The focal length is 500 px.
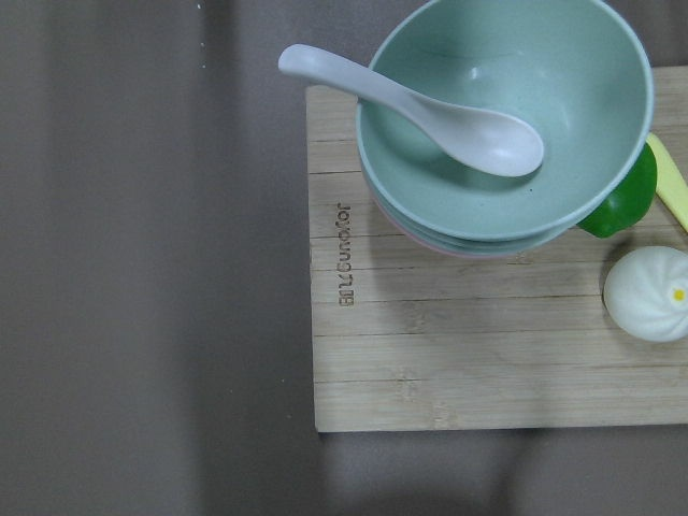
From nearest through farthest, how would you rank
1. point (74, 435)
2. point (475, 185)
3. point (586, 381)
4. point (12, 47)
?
point (475, 185), point (586, 381), point (74, 435), point (12, 47)

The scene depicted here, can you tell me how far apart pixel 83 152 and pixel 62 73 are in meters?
0.065

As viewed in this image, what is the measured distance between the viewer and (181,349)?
354 mm

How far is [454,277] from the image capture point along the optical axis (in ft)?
1.114

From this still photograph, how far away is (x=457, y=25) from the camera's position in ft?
0.881

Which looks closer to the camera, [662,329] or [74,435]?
[662,329]

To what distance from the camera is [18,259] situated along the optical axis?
36.7 cm

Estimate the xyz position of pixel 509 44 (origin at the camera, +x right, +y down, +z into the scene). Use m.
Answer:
(0.091, -0.117, 0.275)

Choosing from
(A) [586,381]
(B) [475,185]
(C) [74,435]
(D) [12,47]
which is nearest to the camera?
(B) [475,185]

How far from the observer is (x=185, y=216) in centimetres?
36.2

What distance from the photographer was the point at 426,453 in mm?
338

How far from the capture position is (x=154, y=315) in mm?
357

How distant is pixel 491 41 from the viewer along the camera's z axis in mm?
276

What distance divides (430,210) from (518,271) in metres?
0.105

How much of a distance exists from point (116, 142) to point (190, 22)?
0.107 m

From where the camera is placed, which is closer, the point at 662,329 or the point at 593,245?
the point at 662,329

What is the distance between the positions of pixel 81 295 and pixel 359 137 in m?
0.244

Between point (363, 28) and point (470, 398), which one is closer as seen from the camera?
point (470, 398)

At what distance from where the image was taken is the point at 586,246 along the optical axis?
1.107ft

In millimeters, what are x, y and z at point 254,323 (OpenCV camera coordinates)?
(-65, 47, 352)

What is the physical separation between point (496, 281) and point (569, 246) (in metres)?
0.055

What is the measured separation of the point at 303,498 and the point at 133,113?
0.304 m

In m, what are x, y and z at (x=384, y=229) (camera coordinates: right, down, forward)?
(0.027, -0.019, 0.342)
